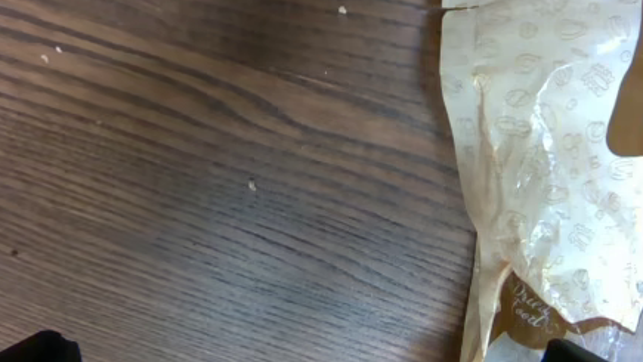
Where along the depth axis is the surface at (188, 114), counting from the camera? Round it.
approximately 16 cm

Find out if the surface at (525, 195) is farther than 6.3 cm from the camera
yes

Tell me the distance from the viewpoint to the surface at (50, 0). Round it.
approximately 15 cm

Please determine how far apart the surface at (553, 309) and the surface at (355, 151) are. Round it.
approximately 7 cm

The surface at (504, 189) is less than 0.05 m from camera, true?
no

